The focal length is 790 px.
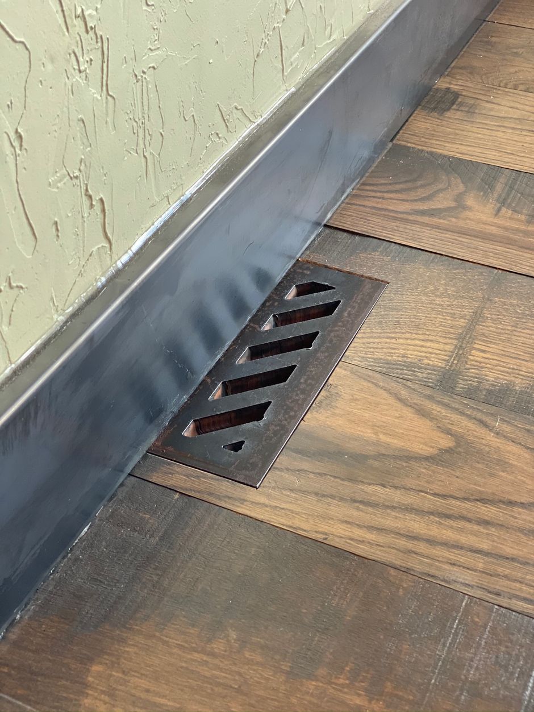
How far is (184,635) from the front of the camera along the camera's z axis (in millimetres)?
616

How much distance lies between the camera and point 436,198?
42.8 inches

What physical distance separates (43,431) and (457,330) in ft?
1.60

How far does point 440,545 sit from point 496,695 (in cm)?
13

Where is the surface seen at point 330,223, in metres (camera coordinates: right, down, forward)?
(0.09, -0.18, 1.05)

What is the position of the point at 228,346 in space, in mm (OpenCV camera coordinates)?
(-42, -10, 871)

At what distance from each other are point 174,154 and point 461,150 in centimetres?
61

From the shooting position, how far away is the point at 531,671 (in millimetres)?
591

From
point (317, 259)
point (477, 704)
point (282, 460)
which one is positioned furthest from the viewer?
point (317, 259)

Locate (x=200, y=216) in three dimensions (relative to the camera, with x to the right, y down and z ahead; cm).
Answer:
(-6, -13, 75)

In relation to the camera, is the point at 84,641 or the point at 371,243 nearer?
the point at 84,641

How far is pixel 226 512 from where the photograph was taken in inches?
28.0

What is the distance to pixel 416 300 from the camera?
3.05ft

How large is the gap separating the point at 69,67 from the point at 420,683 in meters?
0.52

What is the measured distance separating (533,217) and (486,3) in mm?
692

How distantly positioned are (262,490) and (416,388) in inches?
8.1

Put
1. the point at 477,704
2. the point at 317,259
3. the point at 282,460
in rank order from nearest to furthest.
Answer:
1. the point at 477,704
2. the point at 282,460
3. the point at 317,259

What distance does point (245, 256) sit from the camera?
861 millimetres

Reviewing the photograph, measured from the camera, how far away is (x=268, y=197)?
0.88 meters

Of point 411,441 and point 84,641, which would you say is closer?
point 84,641

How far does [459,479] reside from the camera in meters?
0.73

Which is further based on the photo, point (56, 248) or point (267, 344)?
point (267, 344)

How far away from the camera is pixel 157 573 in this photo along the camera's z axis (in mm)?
661
